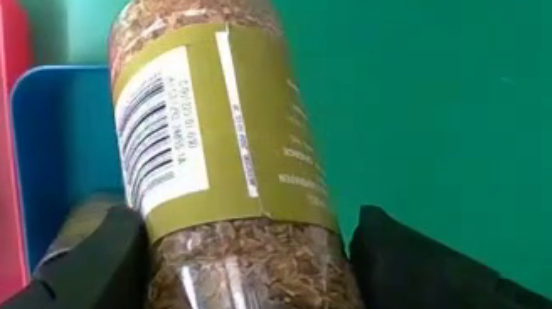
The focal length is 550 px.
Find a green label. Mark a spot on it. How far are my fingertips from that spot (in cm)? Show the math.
Where the fingertips would meet: pixel (247, 237), depth ≈ 11.0 cm
Green label: pixel (219, 163), depth ≈ 9.5 cm
Ahead = object depth − fingertip depth = 9.5 − 11.0 = -1.5 cm
Right of the fingertips ≈ -0.6 cm
Down from the fingertips ≈ -1.5 cm
Straight-line distance = √(ahead² + right² + down²) = √((-1.5)² + (-0.6)² + (-1.5)²) = 2.2 cm
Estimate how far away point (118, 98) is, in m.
0.122
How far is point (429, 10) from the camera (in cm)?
30.9
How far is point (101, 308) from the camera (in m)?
0.068
